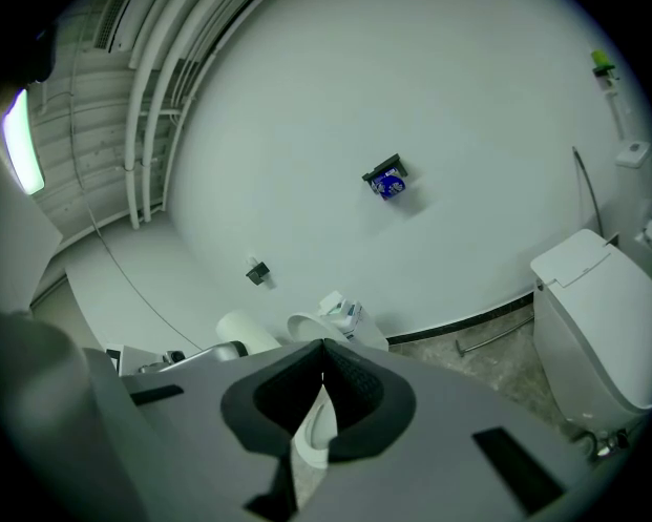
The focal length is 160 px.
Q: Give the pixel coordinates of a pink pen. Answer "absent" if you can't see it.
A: absent
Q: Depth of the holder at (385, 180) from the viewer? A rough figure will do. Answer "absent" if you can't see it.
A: 54 cm
